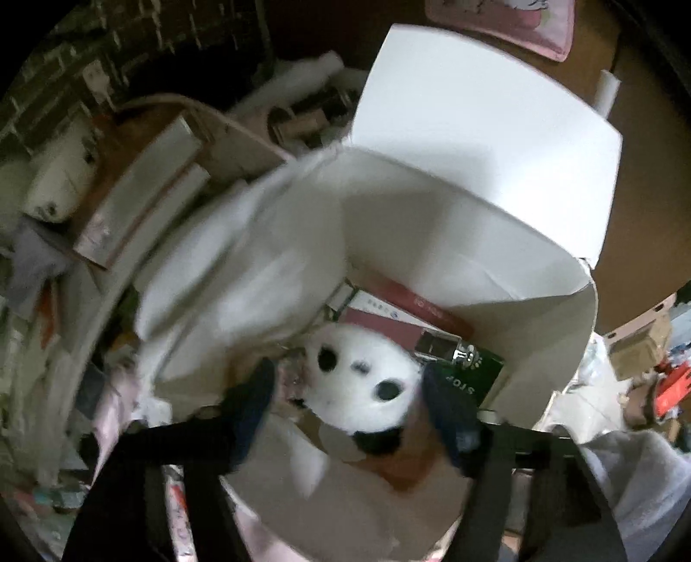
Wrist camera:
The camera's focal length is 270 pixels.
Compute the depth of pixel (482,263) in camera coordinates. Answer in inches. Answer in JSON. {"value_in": 5.5}
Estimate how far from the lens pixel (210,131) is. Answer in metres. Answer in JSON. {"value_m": 0.184}
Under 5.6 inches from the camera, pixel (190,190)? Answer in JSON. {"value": false}
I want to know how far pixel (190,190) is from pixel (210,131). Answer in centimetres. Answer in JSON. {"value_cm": 5.8}
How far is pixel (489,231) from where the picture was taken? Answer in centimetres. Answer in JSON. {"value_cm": 11.6}
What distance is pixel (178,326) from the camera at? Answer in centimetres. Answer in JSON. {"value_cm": 9.2}
